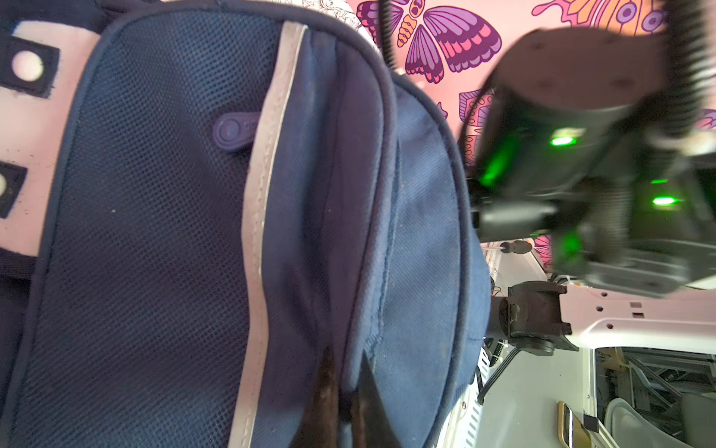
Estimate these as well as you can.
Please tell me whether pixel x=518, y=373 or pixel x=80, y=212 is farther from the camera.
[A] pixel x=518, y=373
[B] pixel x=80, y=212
A
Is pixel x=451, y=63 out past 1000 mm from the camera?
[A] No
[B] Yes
A
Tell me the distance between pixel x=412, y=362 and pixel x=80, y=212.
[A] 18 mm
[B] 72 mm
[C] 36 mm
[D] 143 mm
D
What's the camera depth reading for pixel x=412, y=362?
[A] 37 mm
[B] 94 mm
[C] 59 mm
B
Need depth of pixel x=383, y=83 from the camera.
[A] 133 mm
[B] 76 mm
B
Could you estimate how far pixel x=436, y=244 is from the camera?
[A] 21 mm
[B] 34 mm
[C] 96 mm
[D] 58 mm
C
